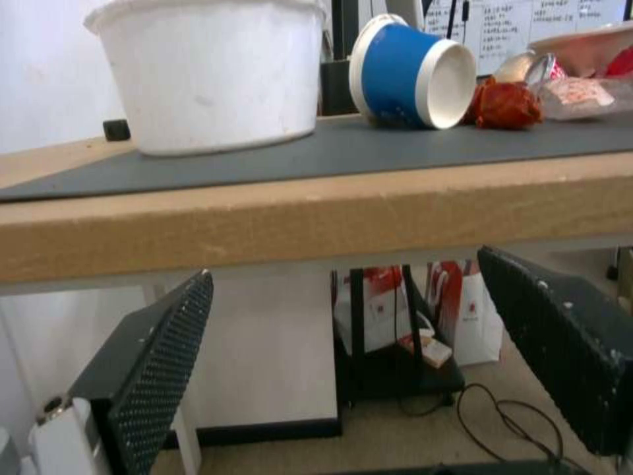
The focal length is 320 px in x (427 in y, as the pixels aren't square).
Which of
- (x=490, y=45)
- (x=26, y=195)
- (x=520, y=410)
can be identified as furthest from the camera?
(x=490, y=45)

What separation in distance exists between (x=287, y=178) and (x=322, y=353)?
2.622 ft

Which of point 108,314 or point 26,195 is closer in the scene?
point 26,195

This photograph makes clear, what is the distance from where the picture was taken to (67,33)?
705 millimetres

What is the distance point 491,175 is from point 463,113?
0.550 ft

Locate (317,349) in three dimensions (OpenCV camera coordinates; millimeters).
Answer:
(4, 228, 921)

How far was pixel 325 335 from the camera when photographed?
35.86 inches

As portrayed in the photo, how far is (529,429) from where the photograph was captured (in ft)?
3.13

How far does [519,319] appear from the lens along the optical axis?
9.8 cm

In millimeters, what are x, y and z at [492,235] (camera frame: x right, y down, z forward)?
(77, -2, 140)

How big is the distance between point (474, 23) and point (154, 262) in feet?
8.98

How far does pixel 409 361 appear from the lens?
112.0 centimetres

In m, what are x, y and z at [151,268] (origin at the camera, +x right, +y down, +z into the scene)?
(-0.074, 0.009, 0.145)

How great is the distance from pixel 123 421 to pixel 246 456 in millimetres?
1010

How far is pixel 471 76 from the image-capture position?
0.28 meters

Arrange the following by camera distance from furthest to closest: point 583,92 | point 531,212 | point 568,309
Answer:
point 583,92
point 531,212
point 568,309

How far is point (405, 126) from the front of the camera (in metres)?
0.33

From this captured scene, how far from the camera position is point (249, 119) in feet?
0.86

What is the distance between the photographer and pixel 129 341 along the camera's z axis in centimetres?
8.1

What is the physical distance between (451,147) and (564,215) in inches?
3.28

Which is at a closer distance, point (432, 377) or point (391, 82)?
point (391, 82)

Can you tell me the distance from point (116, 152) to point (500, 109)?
0.39 meters

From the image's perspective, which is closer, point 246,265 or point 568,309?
point 568,309
